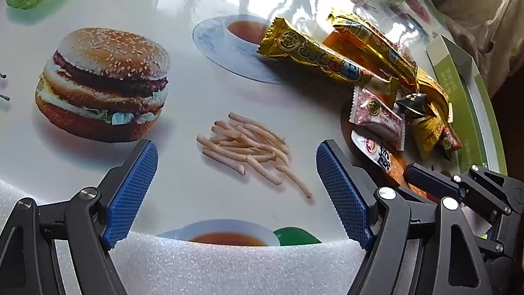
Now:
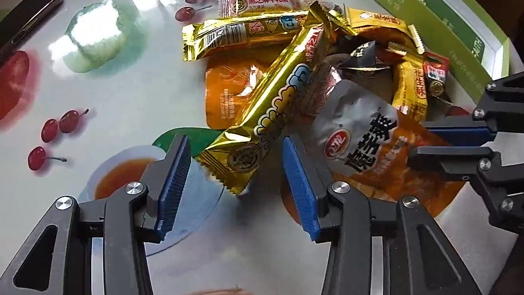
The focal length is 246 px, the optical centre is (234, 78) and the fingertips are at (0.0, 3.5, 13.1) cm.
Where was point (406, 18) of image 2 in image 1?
[450, 99]
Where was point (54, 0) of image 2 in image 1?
out of view
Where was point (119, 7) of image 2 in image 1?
out of view
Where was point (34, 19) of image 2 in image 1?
out of view
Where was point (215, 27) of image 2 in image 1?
[355, 20]
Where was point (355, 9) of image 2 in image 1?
[424, 71]
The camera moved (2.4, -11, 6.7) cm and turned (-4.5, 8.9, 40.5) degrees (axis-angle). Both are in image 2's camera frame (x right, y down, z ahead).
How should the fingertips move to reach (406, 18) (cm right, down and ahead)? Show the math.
Match in image 1: (450, 99)
Lens distortion: too large to triangulate
Depth by eye ≈ 20.4 cm
Right of the camera ≈ 17.9 cm
Down from the camera ≈ -6.2 cm
Offset = (right, down, depth) − fingertips = (17.9, -6.2, 20.4) − (0.0, 3.5, 13.1) = (17.9, -9.7, 7.3) cm
Would closing now pinch that exact spot? no
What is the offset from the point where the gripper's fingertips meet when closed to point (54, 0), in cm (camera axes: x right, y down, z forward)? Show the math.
Match in image 1: out of view, so can't triangulate
Depth by eye ≈ 21.8 cm
Right of the camera ≈ -20.9 cm
Down from the camera ≈ -9.1 cm
Offset = (right, down, depth) − fingertips = (-20.9, -9.1, 21.8) − (0.0, 3.5, 13.1) = (-20.9, -12.6, 8.7) cm
Would closing now pinch that exact spot? no
